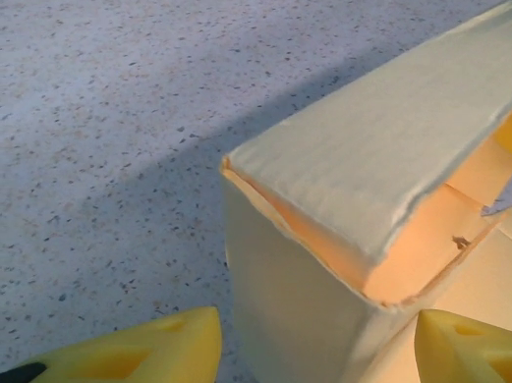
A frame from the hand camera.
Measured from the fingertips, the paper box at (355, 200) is 3.5 cm away.
